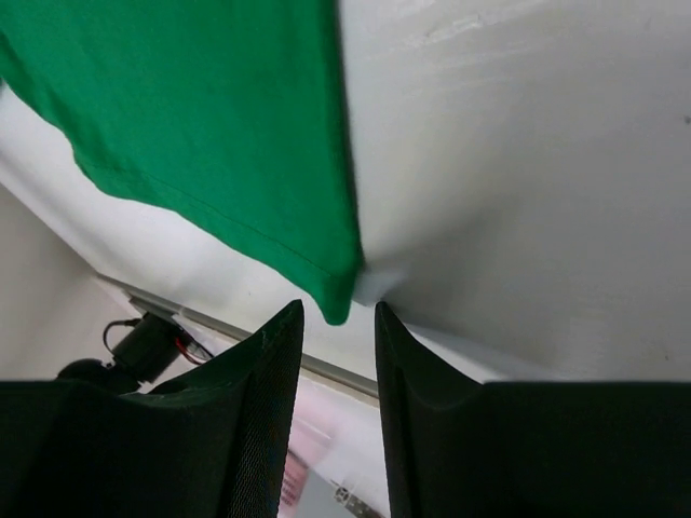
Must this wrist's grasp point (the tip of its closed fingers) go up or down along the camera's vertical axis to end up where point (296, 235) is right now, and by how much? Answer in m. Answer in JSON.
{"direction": "up", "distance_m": 0.026}

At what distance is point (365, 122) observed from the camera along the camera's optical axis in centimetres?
9.0

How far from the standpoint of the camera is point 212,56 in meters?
0.102

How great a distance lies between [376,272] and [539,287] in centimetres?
5.2

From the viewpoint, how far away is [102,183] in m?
0.203

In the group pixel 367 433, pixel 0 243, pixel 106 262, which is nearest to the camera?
pixel 367 433

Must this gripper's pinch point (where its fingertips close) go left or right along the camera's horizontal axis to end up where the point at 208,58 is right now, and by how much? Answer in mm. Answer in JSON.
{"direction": "left", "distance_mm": 30}

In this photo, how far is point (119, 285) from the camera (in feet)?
1.935

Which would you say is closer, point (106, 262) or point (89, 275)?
point (106, 262)

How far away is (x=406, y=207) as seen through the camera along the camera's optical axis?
0.335ft

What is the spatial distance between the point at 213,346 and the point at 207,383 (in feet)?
1.273

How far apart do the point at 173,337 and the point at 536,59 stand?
51.2cm

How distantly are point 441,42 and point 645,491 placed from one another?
0.209ft

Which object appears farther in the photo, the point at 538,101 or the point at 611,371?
the point at 611,371

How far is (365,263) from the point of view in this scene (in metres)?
0.134

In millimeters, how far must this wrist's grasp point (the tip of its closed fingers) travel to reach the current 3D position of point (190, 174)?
76

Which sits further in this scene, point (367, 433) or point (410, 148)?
point (367, 433)

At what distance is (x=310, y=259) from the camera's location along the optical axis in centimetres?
14.8

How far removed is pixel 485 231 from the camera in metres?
0.092

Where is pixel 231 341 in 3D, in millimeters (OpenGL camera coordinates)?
(-98, -68, -337)

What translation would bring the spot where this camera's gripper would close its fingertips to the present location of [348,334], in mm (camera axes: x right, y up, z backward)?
(3, -15, -39)

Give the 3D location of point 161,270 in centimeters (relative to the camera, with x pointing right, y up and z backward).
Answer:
(-15.8, -1.2, -34.3)

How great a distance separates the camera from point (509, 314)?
0.108 m

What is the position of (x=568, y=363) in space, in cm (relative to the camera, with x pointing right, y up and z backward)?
(5.5, -2.7, -10.8)

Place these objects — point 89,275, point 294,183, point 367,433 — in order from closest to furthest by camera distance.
1. point 294,183
2. point 367,433
3. point 89,275

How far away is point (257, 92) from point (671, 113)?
8.2cm

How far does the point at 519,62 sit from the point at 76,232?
0.546m
